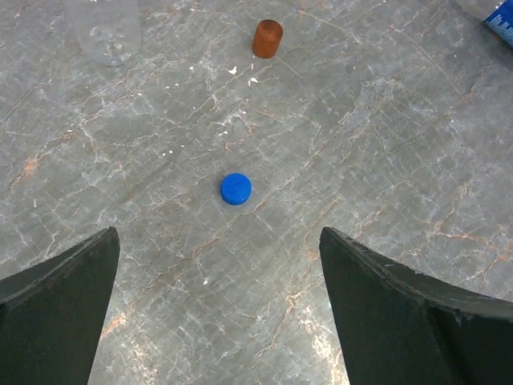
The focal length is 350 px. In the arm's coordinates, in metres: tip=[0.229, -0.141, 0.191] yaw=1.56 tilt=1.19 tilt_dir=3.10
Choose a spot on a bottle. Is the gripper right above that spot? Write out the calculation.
Bottle: at (103, 19)
Where the gripper would land: (202, 272)
Error right in the image ~ -0.112 m
Error up in the image ~ 0.266 m
Image right, in the arm's axes = (cos(yaw), sin(yaw)) = (cos(1.56), sin(1.56)) = (0.011, 1.000)
Image up, in the arm's axes = (-sin(yaw), cos(yaw)) = (-1.000, 0.011)
Move = error right * image right + error up * image up = -0.112 * (0.011, 1.000) + 0.266 * (-1.000, 0.011) = (-0.267, -0.109) m
Target = tip + move = (0.229, -0.141) + (-0.267, -0.109) = (-0.038, -0.250) m
Length of the move = sqrt((-0.267)**2 + (-0.109)**2) = 0.288 m
Lined up (within 0.02 m)? 0.288 >= 0.02, so no
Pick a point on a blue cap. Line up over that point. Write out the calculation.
Blue cap: at (236, 186)
Where the gripper would land: (202, 272)
Error right in the image ~ 0.031 m
Error up in the image ~ 0.079 m
Image right, in the arm's axes = (cos(yaw), sin(yaw)) = (cos(1.56), sin(1.56)) = (0.011, 1.000)
Image up, in the arm's axes = (-sin(yaw), cos(yaw)) = (-1.000, 0.011)
Move = error right * image right + error up * image up = 0.031 * (0.011, 1.000) + 0.079 * (-1.000, 0.011) = (-0.079, 0.032) m
Target = tip + move = (0.229, -0.141) + (-0.079, 0.032) = (0.150, -0.109) m
Length of the move = sqrt((-0.079)**2 + 0.032**2) = 0.085 m
Lined up before the move (within 0.02 m)? 0.085 >= 0.02, so no
